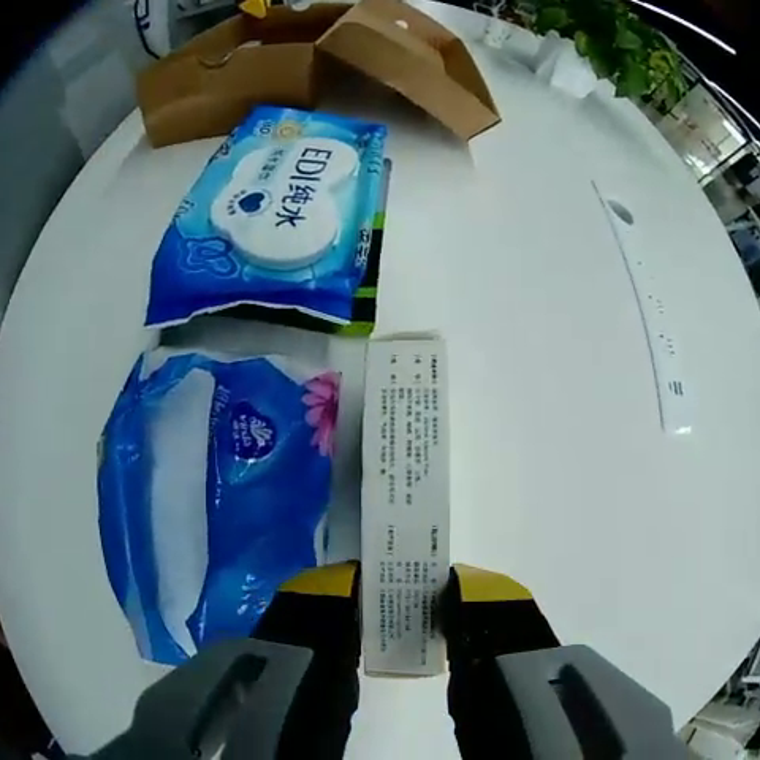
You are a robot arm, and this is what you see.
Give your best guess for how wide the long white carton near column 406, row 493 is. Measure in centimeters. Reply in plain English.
The long white carton near column 406, row 493 is approximately 2.7 cm in width.
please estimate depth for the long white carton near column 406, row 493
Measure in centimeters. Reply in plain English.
Along the camera's viewing axis, the long white carton near column 406, row 493 is 10.2 cm out.
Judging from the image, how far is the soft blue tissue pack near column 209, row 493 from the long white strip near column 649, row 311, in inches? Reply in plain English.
The segment joining the soft blue tissue pack near column 209, row 493 and the long white strip near column 649, row 311 has a length of 13.8 in.
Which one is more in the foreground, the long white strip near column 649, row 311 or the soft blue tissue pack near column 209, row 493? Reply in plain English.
When the long white strip near column 649, row 311 and the soft blue tissue pack near column 209, row 493 are compared by distance to the camera, the closer is the soft blue tissue pack.
